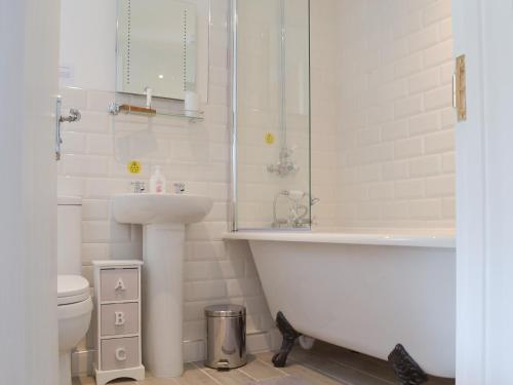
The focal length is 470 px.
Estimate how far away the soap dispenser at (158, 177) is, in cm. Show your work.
Endpoints: (157, 165), (157, 193)
Physical size ≈ 15.3 cm
Apparent size = 193 - 165 = 28 px
Depth = focal length · physical size / apparent size = 470 · 15.3 / 28 = 256.8 cm
